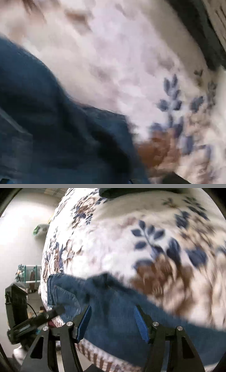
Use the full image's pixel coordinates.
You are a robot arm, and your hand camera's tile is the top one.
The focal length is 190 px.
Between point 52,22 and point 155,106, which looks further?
point 155,106

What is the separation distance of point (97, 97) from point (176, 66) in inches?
6.02

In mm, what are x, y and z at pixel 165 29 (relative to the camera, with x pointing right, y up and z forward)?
(80, 94, 268)

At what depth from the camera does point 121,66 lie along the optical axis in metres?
0.207

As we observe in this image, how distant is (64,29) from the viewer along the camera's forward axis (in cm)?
16.8

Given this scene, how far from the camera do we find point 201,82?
0.337 meters

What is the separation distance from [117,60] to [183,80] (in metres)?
0.137

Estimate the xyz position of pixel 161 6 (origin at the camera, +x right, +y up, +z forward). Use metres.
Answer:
(0.078, 0.130, 0.267)

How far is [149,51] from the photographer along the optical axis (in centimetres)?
24.0

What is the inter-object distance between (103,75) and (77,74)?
0.029 metres

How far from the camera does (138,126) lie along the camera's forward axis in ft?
0.727

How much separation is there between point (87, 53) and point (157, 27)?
0.127 metres

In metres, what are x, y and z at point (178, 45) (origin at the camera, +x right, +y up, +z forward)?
(0.106, 0.076, 0.289)

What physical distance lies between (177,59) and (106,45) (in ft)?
0.444

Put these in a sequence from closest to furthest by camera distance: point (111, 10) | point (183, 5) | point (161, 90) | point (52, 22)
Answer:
point (52, 22) < point (111, 10) < point (161, 90) < point (183, 5)

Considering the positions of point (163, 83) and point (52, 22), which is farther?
point (163, 83)

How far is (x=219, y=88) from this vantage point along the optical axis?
0.404m

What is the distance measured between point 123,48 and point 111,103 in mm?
64

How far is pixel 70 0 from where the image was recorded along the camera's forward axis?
6.80 inches

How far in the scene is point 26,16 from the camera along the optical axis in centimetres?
14.5

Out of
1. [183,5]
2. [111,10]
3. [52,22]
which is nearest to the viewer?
[52,22]

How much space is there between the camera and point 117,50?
205mm

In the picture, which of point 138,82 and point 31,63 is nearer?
point 31,63
